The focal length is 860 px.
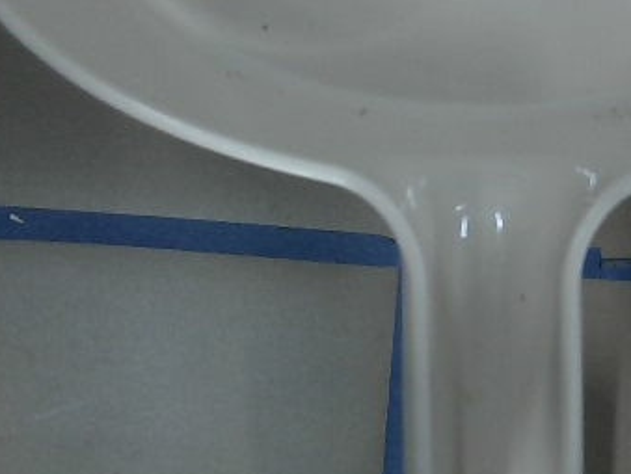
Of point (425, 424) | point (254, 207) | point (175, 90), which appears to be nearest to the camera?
point (425, 424)

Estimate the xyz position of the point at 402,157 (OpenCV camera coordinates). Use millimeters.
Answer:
(17, -15, 165)

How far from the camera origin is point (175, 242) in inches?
10.22

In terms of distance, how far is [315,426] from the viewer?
0.896 ft

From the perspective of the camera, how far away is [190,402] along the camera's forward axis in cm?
27.6

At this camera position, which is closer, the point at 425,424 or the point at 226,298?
the point at 425,424

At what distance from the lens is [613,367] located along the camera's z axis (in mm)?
254

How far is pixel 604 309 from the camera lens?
0.817ft

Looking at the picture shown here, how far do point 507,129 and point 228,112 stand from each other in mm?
58

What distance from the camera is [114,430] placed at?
0.924 feet

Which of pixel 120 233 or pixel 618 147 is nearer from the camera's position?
pixel 618 147

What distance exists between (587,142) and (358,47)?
0.063 metres

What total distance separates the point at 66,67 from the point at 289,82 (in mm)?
59

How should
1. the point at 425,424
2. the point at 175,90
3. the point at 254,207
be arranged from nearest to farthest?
the point at 425,424 → the point at 175,90 → the point at 254,207

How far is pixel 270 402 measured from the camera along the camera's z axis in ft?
0.893

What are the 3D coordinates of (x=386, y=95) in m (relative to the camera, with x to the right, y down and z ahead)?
(0.017, -0.033, 0.201)

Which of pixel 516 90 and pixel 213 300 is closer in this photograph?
pixel 516 90

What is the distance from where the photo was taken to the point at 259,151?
159 millimetres

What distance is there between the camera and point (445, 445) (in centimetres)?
14.2

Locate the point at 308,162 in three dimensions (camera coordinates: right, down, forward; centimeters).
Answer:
(-0.1, -1.3, 15.6)

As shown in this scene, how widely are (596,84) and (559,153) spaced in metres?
0.042

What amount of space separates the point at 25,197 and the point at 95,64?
0.111 meters

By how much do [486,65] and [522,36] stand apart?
0.011 meters
